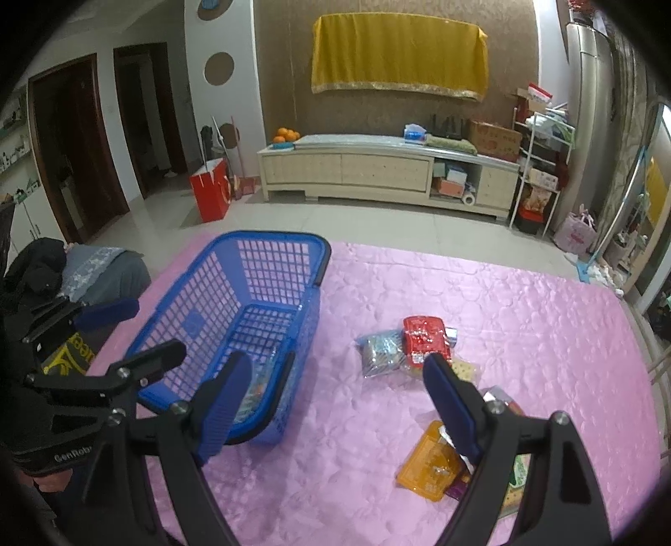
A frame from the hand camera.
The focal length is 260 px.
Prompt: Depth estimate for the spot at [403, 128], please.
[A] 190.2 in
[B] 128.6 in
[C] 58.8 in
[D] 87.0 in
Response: [C] 58.8 in

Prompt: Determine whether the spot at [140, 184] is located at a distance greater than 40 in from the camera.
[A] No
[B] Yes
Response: [B] Yes

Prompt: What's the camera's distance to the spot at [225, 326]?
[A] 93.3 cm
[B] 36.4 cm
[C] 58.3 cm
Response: [B] 36.4 cm

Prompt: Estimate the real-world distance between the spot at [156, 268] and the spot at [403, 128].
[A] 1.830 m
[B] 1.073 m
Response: [A] 1.830 m

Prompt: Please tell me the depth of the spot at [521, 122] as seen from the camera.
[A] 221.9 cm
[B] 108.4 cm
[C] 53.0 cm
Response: [B] 108.4 cm

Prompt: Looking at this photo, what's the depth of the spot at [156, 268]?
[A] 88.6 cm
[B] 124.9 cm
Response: [B] 124.9 cm

